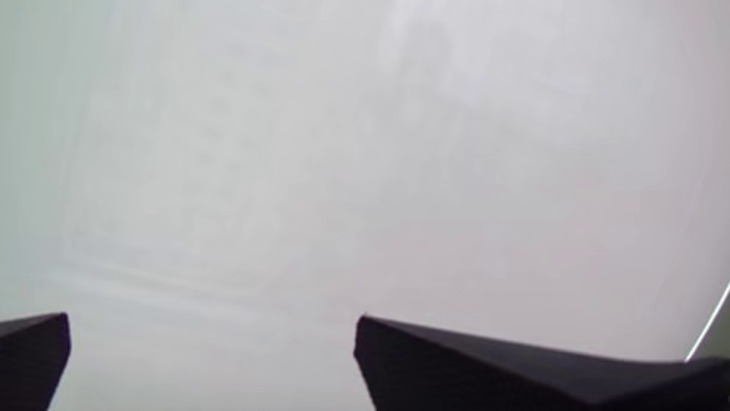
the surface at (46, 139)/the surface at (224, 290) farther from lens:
The surface at (224, 290)
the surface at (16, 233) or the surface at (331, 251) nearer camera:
The surface at (16, 233)
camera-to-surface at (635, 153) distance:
0.637 m
